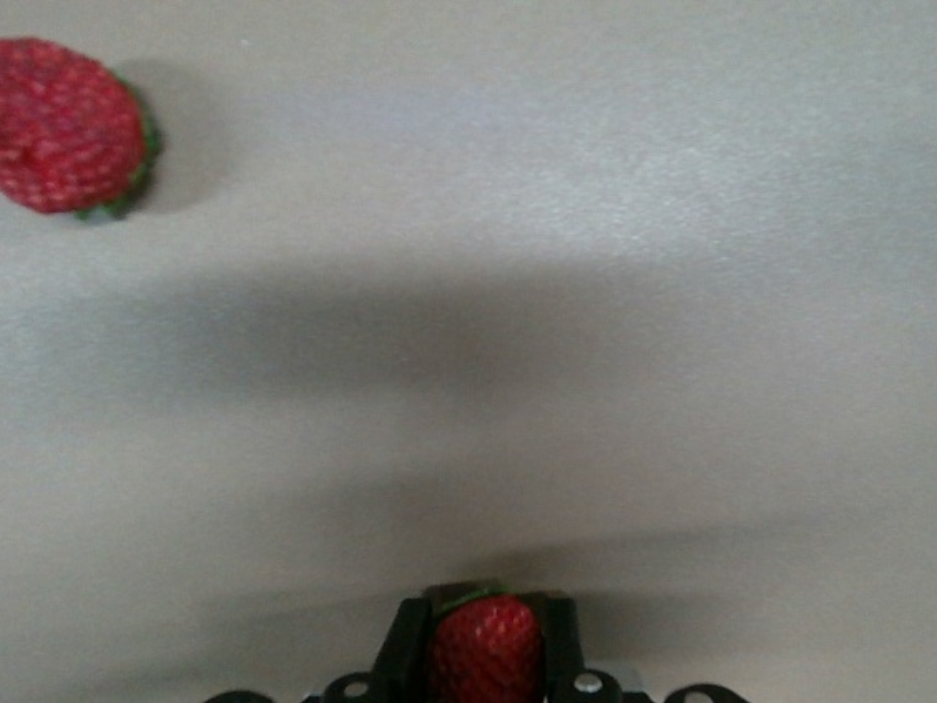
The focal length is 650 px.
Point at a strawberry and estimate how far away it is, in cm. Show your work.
Position in the image: (73, 128)
Edge pixels: (77, 54), (77, 211)
Span in the image = 211 - 54 = 157 px
True span ≈ 3.0 cm
Depth = focal length * true span / span in the image = 650 * 3.0 / 157 = 12.4 cm
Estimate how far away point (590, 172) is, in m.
0.139
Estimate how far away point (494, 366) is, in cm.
14.8
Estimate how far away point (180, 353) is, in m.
0.146
